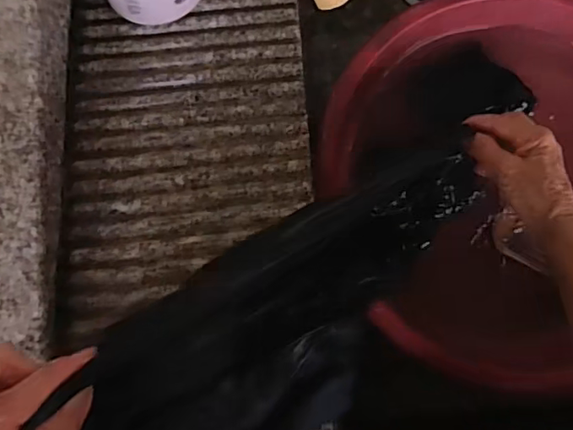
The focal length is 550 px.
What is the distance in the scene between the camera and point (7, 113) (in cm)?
45.3

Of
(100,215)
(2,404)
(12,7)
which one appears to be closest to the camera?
(2,404)

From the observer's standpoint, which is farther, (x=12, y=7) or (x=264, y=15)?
(x=264, y=15)

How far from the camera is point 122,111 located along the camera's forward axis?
524mm

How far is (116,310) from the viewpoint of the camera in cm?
49.5

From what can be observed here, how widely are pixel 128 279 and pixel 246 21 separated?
0.262 meters

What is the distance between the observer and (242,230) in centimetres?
49.4

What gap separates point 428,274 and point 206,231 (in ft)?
0.859

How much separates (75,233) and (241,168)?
0.154 meters

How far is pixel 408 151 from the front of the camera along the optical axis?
552mm

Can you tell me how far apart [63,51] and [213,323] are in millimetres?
306

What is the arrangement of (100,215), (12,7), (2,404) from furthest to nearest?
(100,215), (12,7), (2,404)

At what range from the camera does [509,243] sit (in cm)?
53.6

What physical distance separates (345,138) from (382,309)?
0.163 meters

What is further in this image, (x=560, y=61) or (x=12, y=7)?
(x=560, y=61)

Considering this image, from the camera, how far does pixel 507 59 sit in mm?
570

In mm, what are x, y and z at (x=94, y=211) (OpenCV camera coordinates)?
(-167, -7, 515)

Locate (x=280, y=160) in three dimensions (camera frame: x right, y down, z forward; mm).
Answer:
(-4, -52, 500)

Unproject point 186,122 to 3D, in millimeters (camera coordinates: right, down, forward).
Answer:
(-90, -88, 516)

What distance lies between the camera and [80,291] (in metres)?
0.502

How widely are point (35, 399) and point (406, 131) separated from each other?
1.288 ft

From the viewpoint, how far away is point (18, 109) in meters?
0.452

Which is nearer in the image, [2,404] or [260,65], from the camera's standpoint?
[2,404]
